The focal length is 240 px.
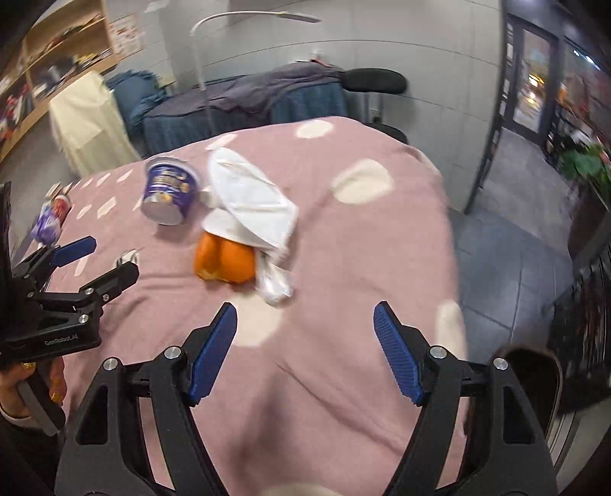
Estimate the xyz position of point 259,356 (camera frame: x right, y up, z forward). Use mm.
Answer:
(-37, -84, 165)

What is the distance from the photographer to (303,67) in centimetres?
82.7

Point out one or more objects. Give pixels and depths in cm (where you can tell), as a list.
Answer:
- purple wrapper [48,227]
- cup [170,195]: 24.3 cm

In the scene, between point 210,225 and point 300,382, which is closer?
point 300,382

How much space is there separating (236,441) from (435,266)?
0.202 m

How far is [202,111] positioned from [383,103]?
90.0 cm

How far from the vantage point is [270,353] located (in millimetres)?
166

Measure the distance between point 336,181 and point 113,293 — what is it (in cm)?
24.3

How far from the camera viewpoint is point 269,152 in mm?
342

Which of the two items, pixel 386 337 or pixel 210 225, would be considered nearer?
pixel 386 337

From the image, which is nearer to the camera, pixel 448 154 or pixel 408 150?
pixel 408 150

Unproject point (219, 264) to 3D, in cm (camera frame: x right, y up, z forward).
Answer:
(-9.0, -1.8, 23.0)

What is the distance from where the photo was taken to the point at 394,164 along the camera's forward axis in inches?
10.27

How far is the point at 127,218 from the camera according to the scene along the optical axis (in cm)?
34.3

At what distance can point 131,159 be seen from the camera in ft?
3.754

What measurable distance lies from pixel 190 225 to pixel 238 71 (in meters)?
1.810

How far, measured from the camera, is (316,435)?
0.349 ft

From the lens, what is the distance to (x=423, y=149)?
107.6 cm
